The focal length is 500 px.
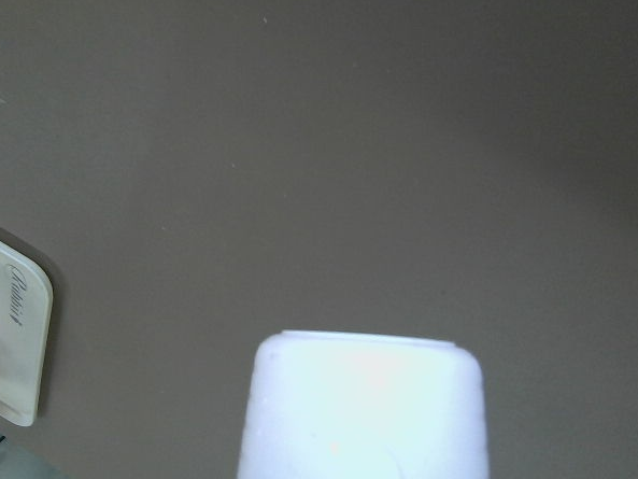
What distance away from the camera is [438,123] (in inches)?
11.95

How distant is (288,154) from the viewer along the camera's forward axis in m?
0.345

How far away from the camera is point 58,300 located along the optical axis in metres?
0.508

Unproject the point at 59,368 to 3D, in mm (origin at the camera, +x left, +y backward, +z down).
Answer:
(300, -573, 150)

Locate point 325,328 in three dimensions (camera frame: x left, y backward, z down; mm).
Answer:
(-5, -416, 74)

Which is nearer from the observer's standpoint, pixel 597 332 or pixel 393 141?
pixel 393 141

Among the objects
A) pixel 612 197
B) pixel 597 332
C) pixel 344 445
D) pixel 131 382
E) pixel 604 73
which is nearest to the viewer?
pixel 344 445

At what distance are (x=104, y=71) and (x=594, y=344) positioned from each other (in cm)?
39.3

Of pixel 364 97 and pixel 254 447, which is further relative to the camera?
pixel 364 97

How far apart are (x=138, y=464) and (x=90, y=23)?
0.526 metres

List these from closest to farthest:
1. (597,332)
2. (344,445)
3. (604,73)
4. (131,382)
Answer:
(344,445)
(604,73)
(597,332)
(131,382)

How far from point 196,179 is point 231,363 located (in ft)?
0.623

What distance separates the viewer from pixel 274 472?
4.17 inches

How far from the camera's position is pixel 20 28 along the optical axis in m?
0.357

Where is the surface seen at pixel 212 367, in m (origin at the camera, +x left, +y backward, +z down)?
(0.104, -0.487, 0.125)

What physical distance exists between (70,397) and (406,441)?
0.608 metres

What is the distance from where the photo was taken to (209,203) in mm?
387

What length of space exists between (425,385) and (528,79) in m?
0.226

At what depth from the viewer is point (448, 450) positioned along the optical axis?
0.348 ft

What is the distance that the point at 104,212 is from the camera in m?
0.426

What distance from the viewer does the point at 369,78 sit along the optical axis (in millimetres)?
302

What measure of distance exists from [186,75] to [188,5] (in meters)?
0.044
